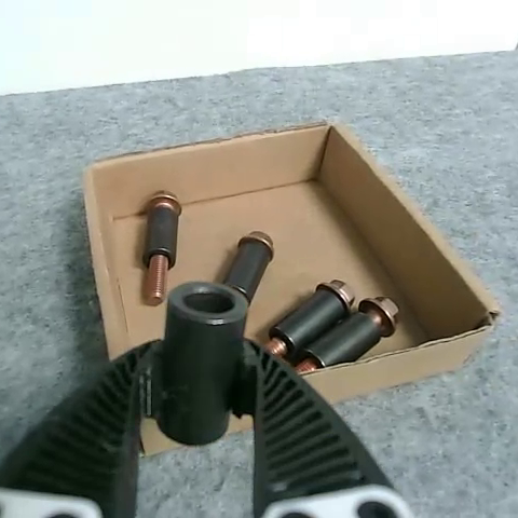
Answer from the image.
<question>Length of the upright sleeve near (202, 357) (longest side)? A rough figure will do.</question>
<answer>Somewhere around 4 centimeters.</answer>
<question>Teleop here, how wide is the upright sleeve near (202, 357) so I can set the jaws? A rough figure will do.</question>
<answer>Approximately 2 centimeters.</answer>
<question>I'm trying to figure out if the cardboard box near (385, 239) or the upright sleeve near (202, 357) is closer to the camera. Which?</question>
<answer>The upright sleeve is the nearer one.</answer>
